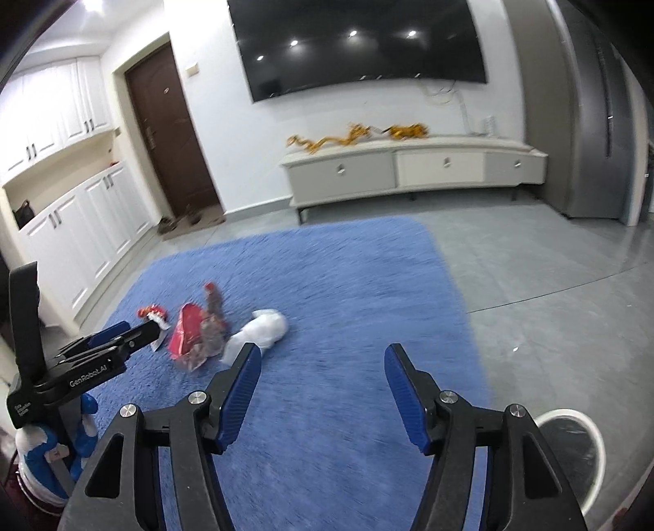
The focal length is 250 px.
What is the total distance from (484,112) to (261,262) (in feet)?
6.233

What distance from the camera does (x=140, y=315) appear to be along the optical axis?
1.039 ft

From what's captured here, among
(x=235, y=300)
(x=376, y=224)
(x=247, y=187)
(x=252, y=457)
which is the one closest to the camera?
(x=252, y=457)

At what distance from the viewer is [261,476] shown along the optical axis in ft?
0.475

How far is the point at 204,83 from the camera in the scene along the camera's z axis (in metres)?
1.146

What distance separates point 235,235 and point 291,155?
0.665 m

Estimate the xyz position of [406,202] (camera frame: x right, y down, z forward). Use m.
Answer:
(0.542, -0.532, 1.509)

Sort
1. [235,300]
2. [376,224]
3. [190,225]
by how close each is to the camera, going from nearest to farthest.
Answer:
[235,300], [376,224], [190,225]

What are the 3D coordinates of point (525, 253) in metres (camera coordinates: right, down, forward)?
(0.990, -0.151, 0.925)

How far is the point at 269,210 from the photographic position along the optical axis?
177.3 cm

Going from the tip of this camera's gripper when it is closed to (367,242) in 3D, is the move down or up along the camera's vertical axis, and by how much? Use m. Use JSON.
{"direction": "up", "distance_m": 0.094}

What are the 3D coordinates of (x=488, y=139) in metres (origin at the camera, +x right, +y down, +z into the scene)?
(1.125, -0.982, 1.218)

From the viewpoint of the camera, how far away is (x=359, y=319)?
24.5 cm

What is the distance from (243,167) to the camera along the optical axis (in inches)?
61.84

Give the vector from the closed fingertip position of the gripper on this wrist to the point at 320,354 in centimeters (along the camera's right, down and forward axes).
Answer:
(-0.4, 2.8, 9.5)

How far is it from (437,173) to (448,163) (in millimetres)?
100

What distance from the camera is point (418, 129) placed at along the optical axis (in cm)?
124.6

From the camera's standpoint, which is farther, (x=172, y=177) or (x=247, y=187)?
(x=172, y=177)

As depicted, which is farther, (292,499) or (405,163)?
(405,163)

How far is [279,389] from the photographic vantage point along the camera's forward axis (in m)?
0.204

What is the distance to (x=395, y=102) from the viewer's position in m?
1.248

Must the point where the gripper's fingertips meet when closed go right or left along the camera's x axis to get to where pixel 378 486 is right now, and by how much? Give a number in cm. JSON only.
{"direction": "right", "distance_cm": 3.6}

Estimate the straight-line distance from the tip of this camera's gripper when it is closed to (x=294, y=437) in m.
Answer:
0.093

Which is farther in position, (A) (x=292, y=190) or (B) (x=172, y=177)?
(B) (x=172, y=177)

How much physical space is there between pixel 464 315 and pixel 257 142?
1682 millimetres

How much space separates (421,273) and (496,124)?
6.205 feet

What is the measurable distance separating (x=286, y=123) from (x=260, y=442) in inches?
66.41
